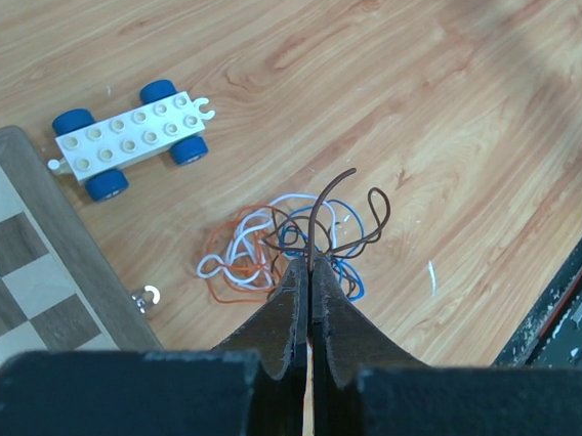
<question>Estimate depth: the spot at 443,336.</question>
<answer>16.4 inches</answer>
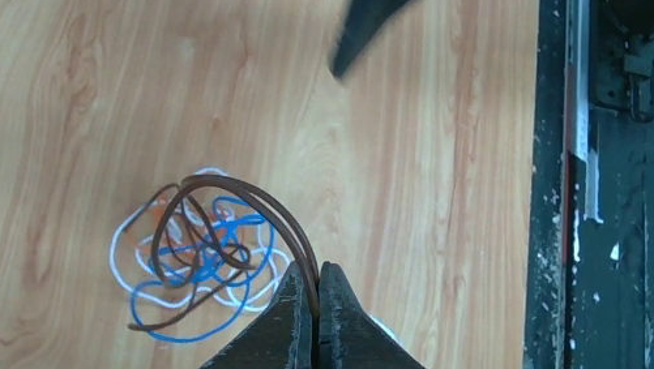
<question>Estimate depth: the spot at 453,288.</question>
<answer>17.0 inches</answer>
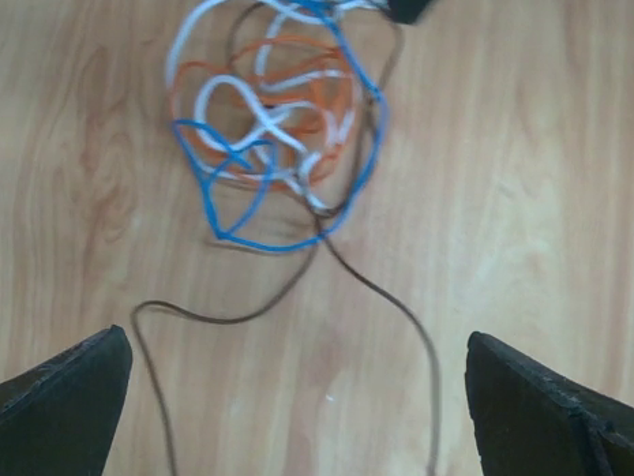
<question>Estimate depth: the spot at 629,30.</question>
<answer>12.0 inches</answer>
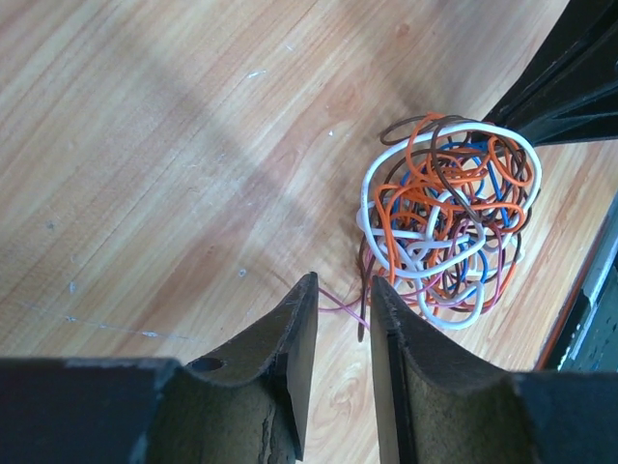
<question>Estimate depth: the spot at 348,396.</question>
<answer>8.1 inches</answer>
